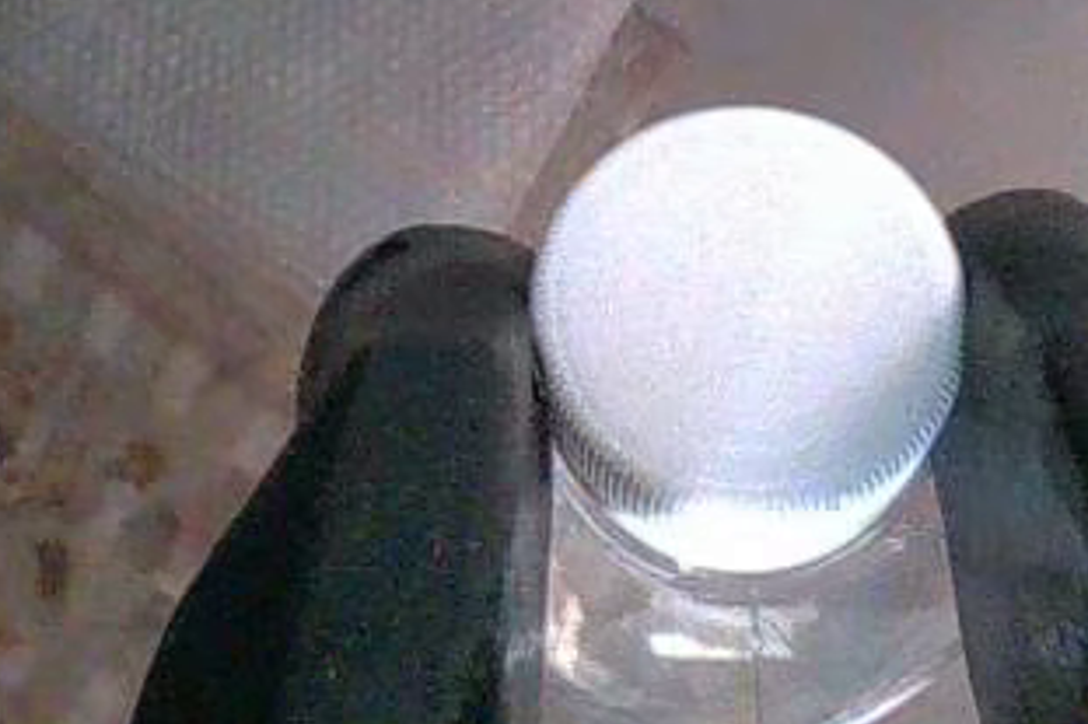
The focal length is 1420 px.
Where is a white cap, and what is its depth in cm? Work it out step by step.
Position in the image: (750, 281)
Edges: (746, 110), (746, 571)
Size in pixels = 571 − 110 = 461 px
True size ≈ 3.0 cm
Distance = focal length × true size / size in pixels = 1420 × 3.0 / 461 = 9.2 cm
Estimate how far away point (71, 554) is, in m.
0.748
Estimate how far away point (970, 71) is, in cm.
64.6
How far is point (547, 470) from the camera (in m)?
0.086
